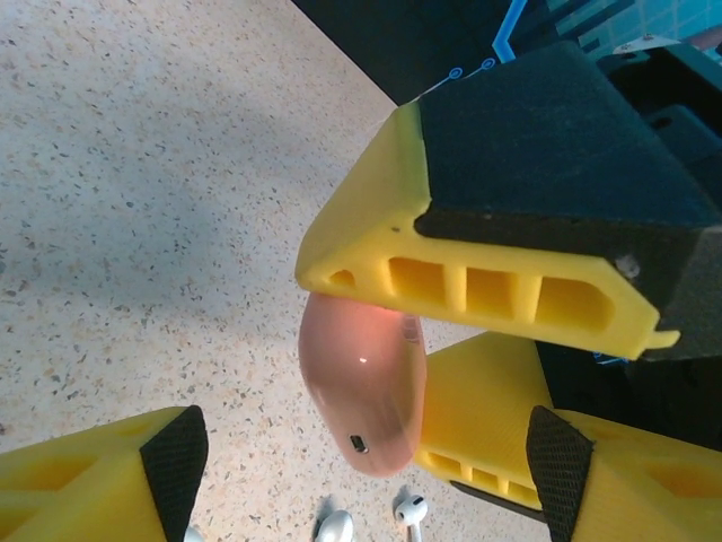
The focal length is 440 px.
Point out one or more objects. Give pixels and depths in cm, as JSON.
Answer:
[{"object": "white earbuds", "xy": [412, 510], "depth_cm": 27.5}]

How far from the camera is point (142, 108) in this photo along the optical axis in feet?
0.76

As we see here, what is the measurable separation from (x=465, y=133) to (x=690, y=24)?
2.311ft

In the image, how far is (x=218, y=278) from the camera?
231 millimetres

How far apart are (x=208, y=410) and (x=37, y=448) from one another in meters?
0.13

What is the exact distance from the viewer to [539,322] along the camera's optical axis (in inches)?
2.64

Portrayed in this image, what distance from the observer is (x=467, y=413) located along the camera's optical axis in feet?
0.42

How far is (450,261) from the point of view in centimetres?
6.6

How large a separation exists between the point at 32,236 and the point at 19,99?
0.203 ft

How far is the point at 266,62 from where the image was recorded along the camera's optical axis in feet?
1.17

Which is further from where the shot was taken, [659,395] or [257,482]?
[257,482]

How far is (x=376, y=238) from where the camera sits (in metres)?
0.07

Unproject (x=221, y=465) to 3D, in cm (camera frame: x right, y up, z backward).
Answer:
(-6.1, -8.6, -19.3)

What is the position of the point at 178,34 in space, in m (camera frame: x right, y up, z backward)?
(-0.116, 0.150, -0.277)

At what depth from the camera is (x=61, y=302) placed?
0.16 meters

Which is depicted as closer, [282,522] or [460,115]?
[460,115]

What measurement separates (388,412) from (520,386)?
58mm
